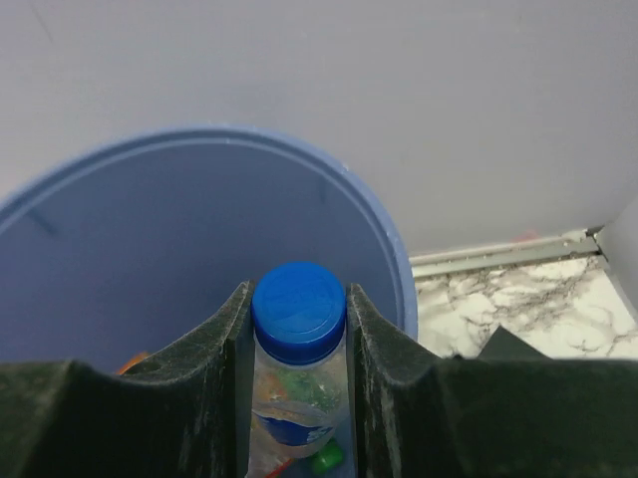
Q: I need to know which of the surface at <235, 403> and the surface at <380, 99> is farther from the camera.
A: the surface at <380, 99>
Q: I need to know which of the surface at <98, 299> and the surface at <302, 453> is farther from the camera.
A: the surface at <98, 299>
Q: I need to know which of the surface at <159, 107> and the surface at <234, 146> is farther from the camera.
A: the surface at <159, 107>
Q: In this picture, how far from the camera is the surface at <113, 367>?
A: approximately 0.302m
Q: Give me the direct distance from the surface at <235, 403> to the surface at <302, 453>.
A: approximately 0.115m
